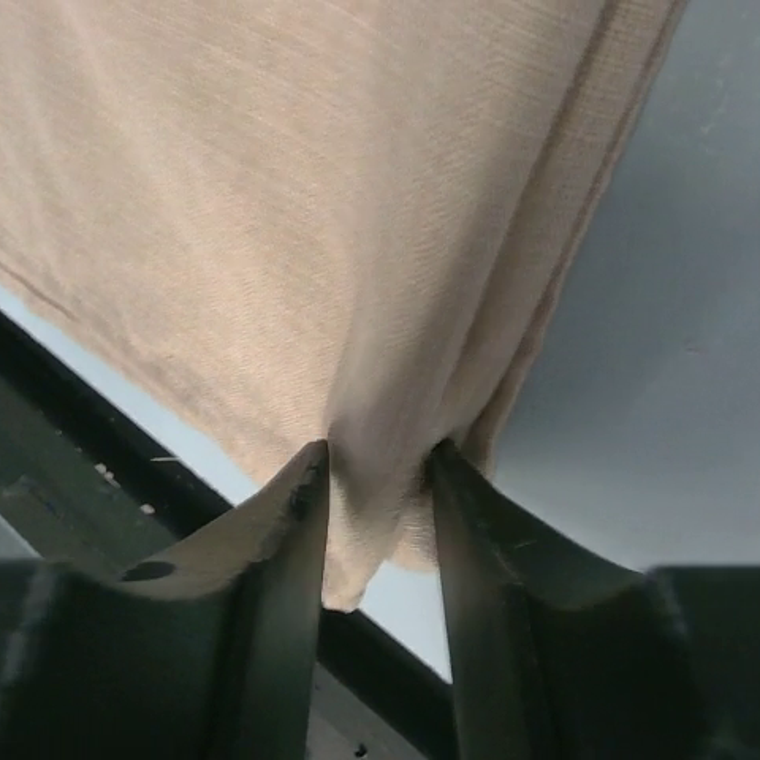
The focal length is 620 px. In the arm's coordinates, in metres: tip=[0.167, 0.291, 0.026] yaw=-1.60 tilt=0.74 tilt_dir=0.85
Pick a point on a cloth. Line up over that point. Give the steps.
Cloth: pixel (306, 212)
Going straight down, the gripper lands at: (375, 452)
Gap right in the image ≈ -0.025 m
Gap up in the image ≈ 0.053 m
Image right, in the arm's axes = (cos(yaw), sin(yaw)) = (cos(-1.60), sin(-1.60)) = (-0.029, -1.000)
Image up, in the arm's axes = (-sin(yaw), cos(yaw)) = (1.000, -0.029)
Move = gap right × image right + gap up × image up = -0.025 × (-0.029, -1.000) + 0.053 × (1.000, -0.029) = (0.054, 0.023) m
New position = tip + move = (0.167, 0.291) + (0.054, 0.023) = (0.221, 0.314) m
Distance to move = √(0.054² + 0.023²) = 0.059 m
Lined up before the move (within 0.02 m)? 0.059 ≥ 0.02, so no
